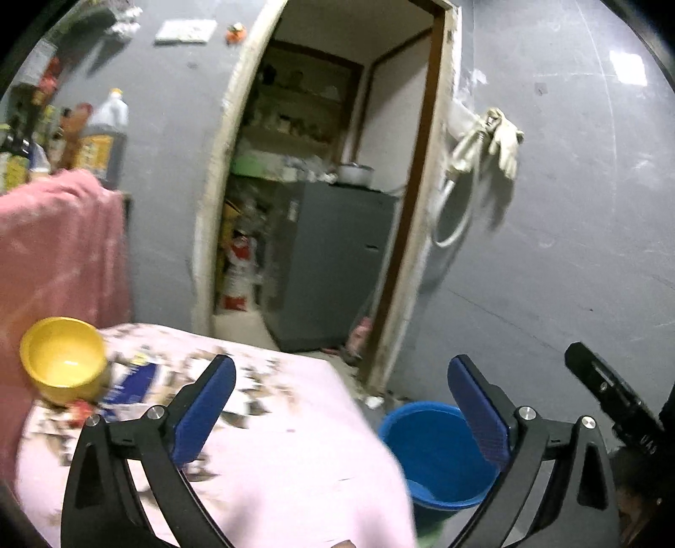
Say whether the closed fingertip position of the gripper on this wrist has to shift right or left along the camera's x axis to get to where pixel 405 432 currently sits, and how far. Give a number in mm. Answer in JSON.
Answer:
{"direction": "right", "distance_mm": 149}

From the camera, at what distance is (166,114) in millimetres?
455

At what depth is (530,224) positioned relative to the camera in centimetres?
61.6

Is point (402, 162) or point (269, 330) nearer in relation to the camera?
point (402, 162)

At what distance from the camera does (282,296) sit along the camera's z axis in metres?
1.214

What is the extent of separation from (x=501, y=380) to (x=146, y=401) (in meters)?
0.889

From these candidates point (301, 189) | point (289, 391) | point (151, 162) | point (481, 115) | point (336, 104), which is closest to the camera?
point (289, 391)

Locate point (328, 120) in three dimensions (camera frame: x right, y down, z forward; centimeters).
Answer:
(-8.7, -130.3, 177.8)

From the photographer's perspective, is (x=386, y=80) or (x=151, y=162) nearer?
(x=151, y=162)

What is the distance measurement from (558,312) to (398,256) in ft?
2.077

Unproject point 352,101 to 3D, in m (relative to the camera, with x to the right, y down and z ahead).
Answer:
(0.113, -1.469, 1.717)

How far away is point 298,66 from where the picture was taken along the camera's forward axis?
1.515 meters

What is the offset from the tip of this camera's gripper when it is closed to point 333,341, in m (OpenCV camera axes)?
(-0.027, 0.278, 1.256)

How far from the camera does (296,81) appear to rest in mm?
1562

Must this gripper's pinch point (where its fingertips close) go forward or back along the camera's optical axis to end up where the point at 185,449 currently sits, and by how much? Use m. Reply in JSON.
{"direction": "back", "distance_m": 0.072}

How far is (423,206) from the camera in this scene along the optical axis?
0.881 m

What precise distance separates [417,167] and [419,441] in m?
0.922

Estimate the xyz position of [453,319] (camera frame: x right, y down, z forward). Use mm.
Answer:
(424, 133, 887)

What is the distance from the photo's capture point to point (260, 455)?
228 millimetres

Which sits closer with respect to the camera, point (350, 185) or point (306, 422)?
point (306, 422)

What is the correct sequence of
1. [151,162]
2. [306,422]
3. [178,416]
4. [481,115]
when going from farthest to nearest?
[481,115] → [151,162] → [306,422] → [178,416]

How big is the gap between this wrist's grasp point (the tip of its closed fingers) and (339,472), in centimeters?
19.4

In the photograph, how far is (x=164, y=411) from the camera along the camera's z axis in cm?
6.3

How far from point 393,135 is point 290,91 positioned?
38.34 inches

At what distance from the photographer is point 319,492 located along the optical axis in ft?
0.647

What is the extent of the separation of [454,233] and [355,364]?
82.0 cm

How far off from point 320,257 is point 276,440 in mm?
974
